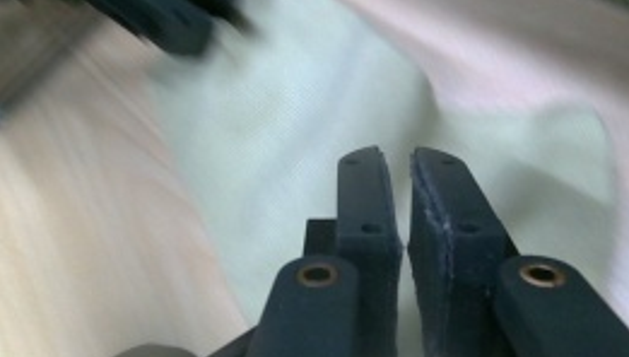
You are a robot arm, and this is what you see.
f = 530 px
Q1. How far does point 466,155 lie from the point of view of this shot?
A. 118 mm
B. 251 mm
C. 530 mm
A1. A. 118 mm

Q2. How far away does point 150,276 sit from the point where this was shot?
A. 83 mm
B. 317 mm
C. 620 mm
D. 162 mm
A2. D. 162 mm

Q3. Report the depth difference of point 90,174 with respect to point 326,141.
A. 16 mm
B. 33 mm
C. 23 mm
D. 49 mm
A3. D. 49 mm

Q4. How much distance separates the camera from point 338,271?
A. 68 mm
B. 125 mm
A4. A. 68 mm

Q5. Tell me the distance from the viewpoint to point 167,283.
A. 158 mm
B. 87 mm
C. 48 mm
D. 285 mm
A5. A. 158 mm

